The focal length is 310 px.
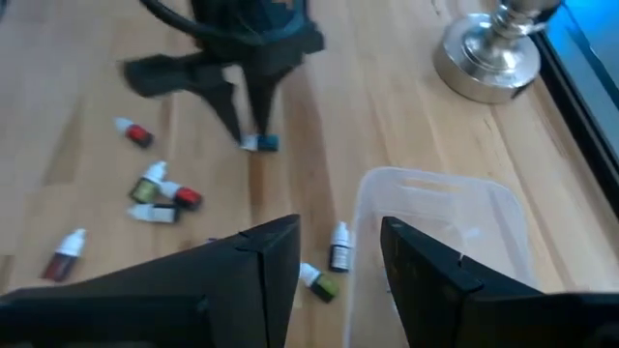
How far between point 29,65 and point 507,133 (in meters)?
0.59

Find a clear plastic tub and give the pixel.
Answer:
(418, 205)

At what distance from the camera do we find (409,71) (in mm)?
418

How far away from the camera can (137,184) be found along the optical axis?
12.21 inches

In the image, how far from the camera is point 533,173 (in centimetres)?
36.5

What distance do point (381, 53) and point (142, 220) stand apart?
1.167 ft

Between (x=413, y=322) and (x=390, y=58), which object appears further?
(x=390, y=58)

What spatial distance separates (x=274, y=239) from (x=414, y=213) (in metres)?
0.28

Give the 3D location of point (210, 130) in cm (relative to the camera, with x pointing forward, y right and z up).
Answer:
(36.0, -12.2, 5.3)

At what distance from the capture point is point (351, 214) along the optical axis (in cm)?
33.0

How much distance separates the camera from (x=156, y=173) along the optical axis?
0.32 m

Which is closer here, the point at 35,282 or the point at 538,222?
the point at 35,282

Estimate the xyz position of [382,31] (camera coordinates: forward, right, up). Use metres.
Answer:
(0.445, 0.094, 0.205)

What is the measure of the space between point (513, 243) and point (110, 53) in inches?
20.64

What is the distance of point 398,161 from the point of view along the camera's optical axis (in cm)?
35.9

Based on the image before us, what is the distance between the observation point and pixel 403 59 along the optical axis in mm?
426

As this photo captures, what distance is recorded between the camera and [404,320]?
3.42 inches
